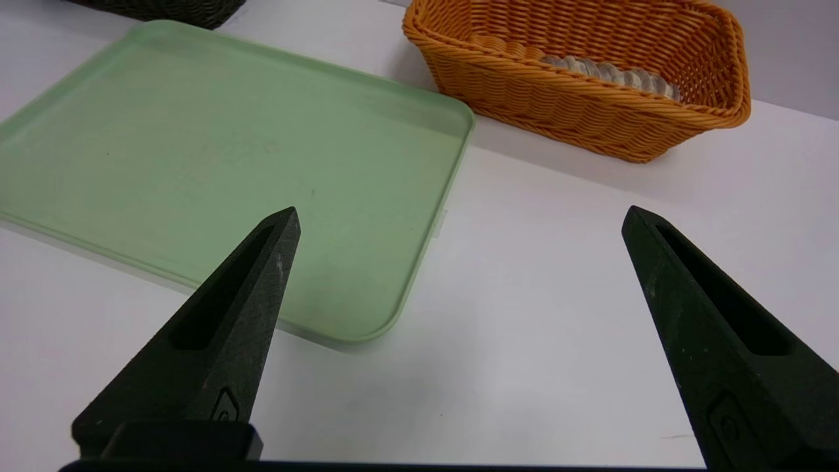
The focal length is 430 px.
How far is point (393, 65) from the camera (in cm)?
46.4
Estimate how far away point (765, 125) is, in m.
0.46
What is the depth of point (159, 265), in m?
0.31
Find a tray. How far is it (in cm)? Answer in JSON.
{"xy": [205, 130], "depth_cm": 38.7}
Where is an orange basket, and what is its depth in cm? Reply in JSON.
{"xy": [514, 92], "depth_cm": 37.6}
